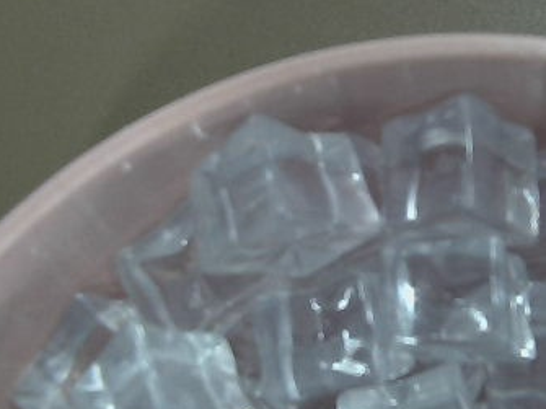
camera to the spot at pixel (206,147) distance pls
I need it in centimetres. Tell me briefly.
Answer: The depth is 12.3 centimeters.
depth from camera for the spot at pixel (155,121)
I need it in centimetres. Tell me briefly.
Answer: 11.6 centimeters or so.
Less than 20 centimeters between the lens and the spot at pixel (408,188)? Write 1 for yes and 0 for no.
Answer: 1
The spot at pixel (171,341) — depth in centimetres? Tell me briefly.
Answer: 13.9 centimeters.
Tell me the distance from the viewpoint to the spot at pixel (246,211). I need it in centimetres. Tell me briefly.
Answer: Around 12.5 centimeters.
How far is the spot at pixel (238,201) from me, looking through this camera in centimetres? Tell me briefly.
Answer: Close to 12.6 centimeters.
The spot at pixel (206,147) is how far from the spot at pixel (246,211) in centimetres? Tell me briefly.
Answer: approx 1.2 centimeters
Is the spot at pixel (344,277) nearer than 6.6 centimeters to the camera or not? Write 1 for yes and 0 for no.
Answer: 0
